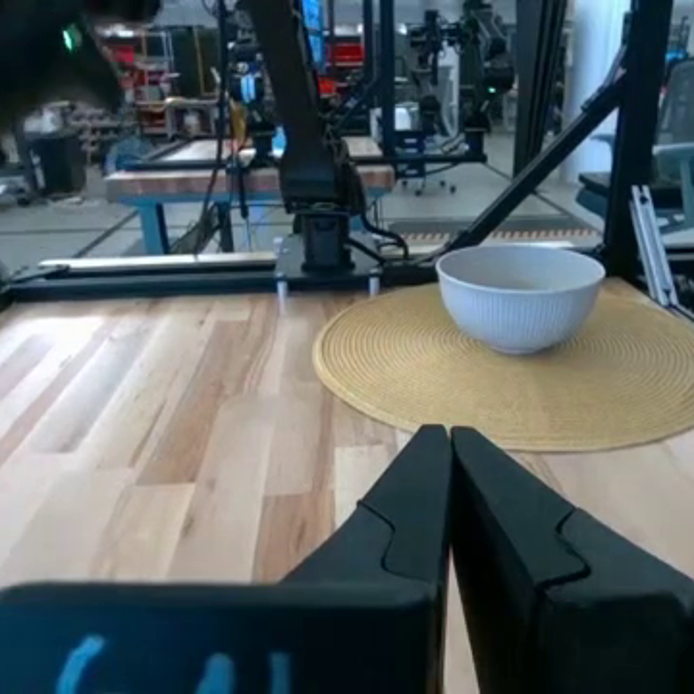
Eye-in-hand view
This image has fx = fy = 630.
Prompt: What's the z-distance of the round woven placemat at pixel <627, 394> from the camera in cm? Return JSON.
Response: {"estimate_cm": 50.7}

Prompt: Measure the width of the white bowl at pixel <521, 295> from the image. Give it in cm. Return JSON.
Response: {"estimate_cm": 13.1}

